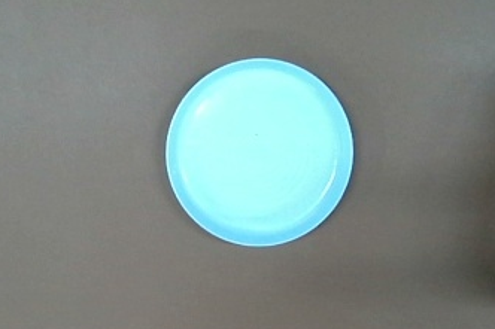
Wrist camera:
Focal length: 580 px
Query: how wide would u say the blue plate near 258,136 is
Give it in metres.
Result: 0.187 metres
